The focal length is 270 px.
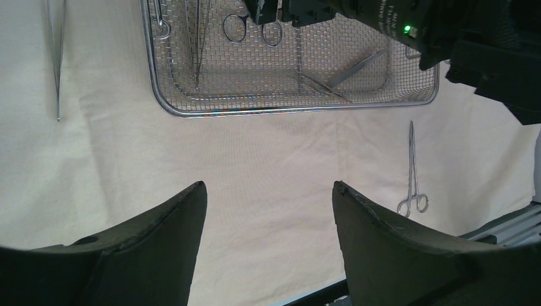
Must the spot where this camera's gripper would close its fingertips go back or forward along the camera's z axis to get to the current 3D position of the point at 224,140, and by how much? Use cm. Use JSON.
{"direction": "forward", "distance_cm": 16.5}

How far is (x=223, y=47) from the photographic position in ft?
0.986

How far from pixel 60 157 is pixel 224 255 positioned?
0.653 ft

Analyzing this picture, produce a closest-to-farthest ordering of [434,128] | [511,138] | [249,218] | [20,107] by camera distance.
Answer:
[20,107], [249,218], [434,128], [511,138]

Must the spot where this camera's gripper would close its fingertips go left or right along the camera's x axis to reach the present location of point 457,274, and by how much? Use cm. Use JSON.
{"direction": "right", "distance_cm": 3.6}

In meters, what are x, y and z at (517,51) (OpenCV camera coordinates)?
(0.107, -0.045, 0.119)

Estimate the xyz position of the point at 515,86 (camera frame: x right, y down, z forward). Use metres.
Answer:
(0.115, -0.032, 0.128)

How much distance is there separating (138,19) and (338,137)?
27.3 centimetres

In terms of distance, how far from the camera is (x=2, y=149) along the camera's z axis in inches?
9.14

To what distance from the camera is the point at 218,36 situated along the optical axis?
0.297 m

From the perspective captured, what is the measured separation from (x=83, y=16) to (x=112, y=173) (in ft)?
0.481

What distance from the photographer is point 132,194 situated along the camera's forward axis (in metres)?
0.279

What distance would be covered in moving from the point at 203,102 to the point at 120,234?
0.776ft

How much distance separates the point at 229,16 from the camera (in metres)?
0.299

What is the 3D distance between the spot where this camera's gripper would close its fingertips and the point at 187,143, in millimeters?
175

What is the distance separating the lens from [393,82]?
0.407m

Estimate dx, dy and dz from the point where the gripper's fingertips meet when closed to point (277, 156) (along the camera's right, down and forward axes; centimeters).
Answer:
(0.9, -1.5, 19.5)

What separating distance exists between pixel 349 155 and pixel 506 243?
51.3 cm

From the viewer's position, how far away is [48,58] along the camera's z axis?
239 millimetres

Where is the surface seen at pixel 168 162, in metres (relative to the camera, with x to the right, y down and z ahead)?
(-0.110, 0.009, 0.291)

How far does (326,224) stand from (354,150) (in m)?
0.114

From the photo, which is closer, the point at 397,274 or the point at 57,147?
the point at 397,274

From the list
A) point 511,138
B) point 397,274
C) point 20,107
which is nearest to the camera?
point 397,274

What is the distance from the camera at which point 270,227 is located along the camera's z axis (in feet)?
1.154

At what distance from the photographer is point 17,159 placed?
0.778 feet

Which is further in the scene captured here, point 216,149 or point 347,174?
point 347,174

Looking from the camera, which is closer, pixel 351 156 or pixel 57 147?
pixel 57 147
